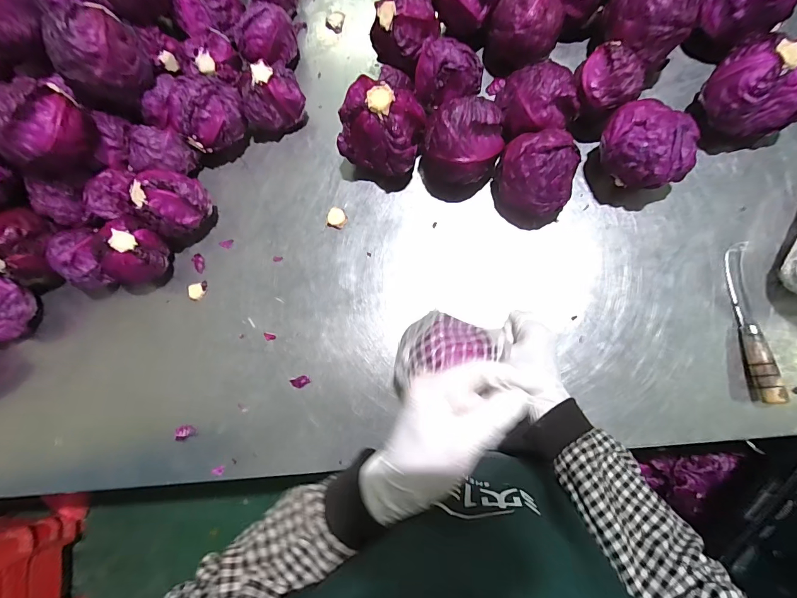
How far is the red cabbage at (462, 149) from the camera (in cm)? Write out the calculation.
Edge pixels: (460, 97), (460, 201)
Actual size ~ 14.2 cm
Size in the image = 201 - 97 = 104 px
Focal length ~ 370 px
Distance from the camera = focal length * actual size / size in the image = 370 * 14.2 / 104 = 50.5 cm
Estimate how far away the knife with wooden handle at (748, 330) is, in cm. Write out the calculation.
Edge pixels: (727, 249), (772, 405)
Actual size ~ 20.6 cm
Size in the image = sqrt((772 - 727)**2 + (405 - 249)**2) = 162 px
Distance from the camera = focal length * actual size / size in the image = 370 * 20.6 / 162 = 47.0 cm
